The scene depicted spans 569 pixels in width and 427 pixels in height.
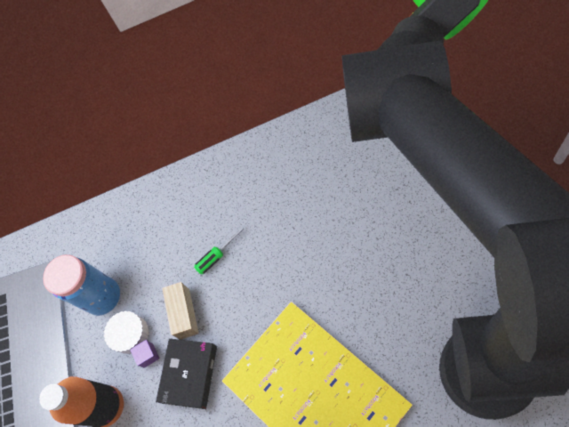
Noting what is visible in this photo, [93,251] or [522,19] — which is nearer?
[93,251]

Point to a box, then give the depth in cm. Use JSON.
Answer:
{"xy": [187, 374], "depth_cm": 78.8}

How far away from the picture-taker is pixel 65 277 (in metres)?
0.769

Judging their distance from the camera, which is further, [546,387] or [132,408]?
[132,408]

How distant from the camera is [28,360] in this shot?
0.851 metres

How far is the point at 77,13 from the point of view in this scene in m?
2.170

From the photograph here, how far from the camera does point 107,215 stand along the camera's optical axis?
945 mm

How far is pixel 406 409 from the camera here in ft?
2.431

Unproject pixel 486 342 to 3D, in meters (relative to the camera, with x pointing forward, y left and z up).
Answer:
(0.558, -0.204, -0.131)

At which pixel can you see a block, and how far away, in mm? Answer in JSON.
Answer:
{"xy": [180, 310], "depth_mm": 816}

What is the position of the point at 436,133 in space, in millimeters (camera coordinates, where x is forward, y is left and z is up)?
(480, -132, 69)

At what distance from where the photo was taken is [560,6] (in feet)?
5.994

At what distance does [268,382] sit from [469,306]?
1.006ft

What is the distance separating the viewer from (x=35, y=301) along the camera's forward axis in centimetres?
88.9

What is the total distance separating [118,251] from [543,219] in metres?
0.702

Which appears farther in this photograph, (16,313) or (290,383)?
(16,313)

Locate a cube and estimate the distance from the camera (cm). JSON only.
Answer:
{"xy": [145, 354], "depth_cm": 81.0}

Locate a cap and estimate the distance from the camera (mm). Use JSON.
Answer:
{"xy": [125, 332], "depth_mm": 828}

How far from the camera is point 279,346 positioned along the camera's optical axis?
0.801 metres

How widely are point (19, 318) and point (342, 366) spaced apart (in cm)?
51.8

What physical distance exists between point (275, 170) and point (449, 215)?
29.1cm
